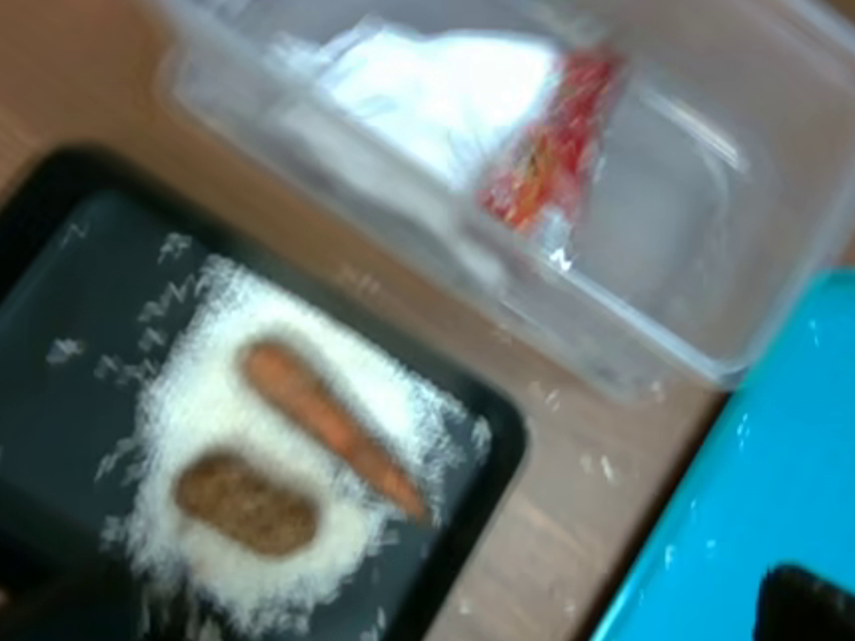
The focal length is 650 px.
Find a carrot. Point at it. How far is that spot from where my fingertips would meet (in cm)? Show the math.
Where the fingertips would meet: pixel (443, 589), depth: about 9.5 cm
Carrot: pixel (284, 380), depth: about 30.9 cm
Ahead = object depth - fingertip depth = 30.9 - 9.5 = 21.4 cm
Right of the fingertips: about -7.8 cm
Down from the fingertips: about -2.4 cm
Total distance = sqrt(ahead^2 + right^2 + down^2) = sqrt(21.4^2 + (-7.8)^2 + (-2.4)^2) = 22.9 cm
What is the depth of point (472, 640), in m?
0.33
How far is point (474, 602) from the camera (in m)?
0.34
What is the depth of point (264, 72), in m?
0.26
